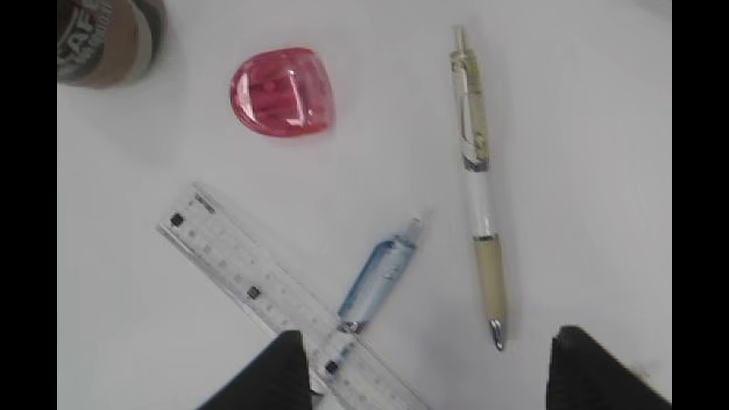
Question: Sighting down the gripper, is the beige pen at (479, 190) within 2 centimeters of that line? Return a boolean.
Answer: False

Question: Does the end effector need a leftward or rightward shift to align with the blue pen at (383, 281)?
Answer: Left.

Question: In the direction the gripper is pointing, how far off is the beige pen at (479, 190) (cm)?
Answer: 14.7 centimeters.

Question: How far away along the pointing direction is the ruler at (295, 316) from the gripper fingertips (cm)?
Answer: 13.9 centimeters.

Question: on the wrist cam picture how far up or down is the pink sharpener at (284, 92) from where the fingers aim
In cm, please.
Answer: 2.2 centimeters up.

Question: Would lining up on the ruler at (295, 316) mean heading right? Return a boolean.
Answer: False

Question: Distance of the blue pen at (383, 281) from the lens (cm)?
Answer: 26.9 centimeters.

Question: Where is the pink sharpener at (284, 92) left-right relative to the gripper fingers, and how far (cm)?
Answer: 5.9 centimeters left.

